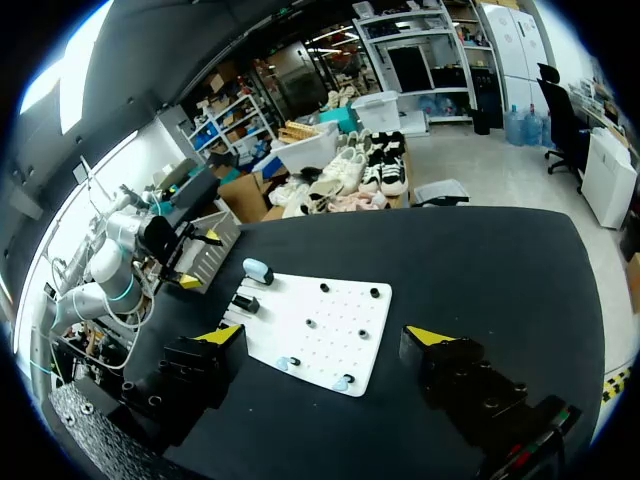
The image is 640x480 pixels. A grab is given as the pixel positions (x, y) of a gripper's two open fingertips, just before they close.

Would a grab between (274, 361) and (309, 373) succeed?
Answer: Yes

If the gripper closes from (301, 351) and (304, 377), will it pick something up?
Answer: No

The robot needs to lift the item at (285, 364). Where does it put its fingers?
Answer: [[289, 354], [291, 379]]

